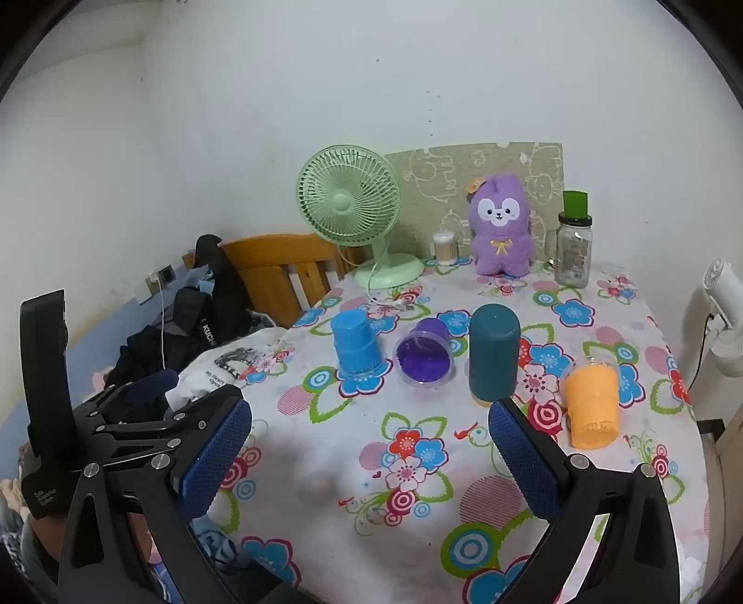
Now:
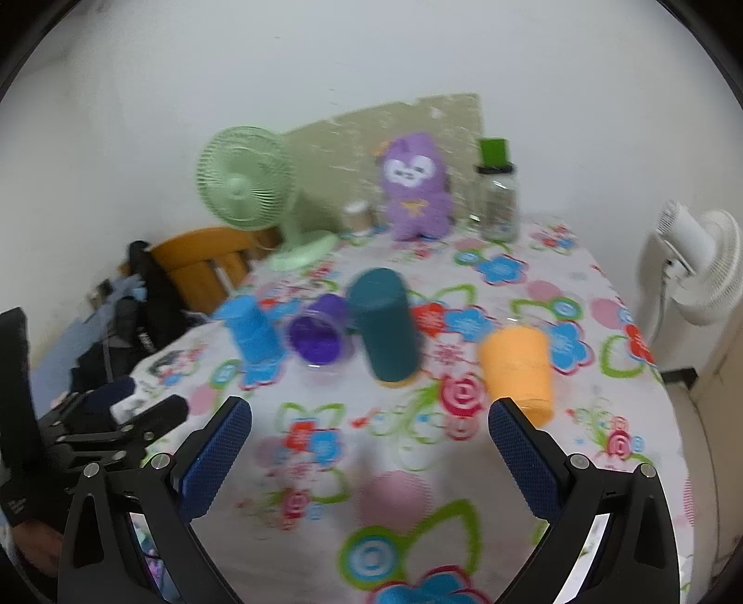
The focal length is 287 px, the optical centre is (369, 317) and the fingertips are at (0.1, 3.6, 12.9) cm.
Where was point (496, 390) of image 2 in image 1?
[580, 413]
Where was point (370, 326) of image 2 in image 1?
[491, 353]
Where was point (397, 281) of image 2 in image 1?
[513, 317]
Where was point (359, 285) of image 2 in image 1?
[480, 317]
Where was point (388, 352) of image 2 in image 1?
[497, 378]
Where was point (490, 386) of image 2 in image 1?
[571, 412]
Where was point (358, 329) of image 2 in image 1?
[459, 352]
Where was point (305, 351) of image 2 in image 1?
[410, 367]
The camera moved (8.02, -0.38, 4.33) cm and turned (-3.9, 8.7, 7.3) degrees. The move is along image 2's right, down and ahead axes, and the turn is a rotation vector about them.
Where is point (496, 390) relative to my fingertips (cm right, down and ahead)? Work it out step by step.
Match in image 1: (580, 413)
Lens distortion: too large to triangulate
Estimated depth ≈ 20.3 cm
Right of the camera ≈ 10.0 cm
Down from the camera ≈ 5.7 cm
Offset = (right, down, depth) − fingertips = (10.0, 5.7, 20.3) − (0.1, 3.6, 12.9) = (9.9, 2.1, 7.4) cm
Is that point where the fingertips would close? no
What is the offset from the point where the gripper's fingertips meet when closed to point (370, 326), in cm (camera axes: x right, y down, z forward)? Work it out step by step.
Match in image 1: (491, 353)
Lens distortion: too large to triangulate
Estimated depth ≈ 24.1 cm
Right of the camera = (x − centre x) × depth ÷ focal length = (370 − 369) × 24.1 ÷ 287 = 0.1 cm
Down from the camera = (y − centre y) × depth ÷ focal length = (326 − 317) × 24.1 ÷ 287 = 0.8 cm
Offset = (right, down, depth) − fingertips = (0.1, 0.8, 24.1) − (0.1, 3.6, 12.9) = (0.0, -2.8, 11.2) cm
Is that point where the fingertips would close? no
